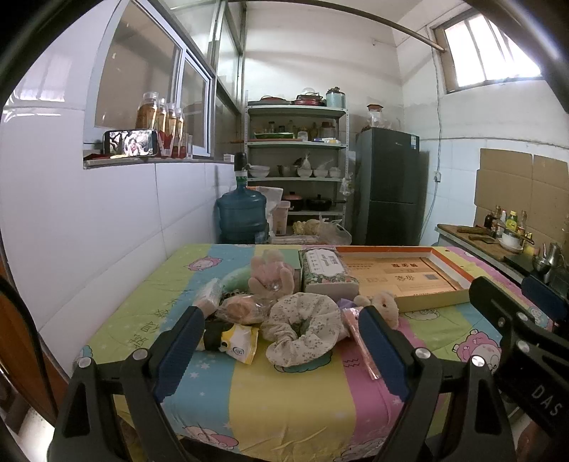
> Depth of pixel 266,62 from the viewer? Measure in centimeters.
185.9 centimeters.
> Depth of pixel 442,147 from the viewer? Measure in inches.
60.8 inches.
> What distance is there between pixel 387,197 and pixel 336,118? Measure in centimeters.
104.2 centimeters.
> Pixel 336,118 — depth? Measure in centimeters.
206.7 centimeters.
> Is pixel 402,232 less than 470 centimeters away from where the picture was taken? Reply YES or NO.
YES.
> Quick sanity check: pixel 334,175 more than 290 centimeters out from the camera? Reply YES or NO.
NO.
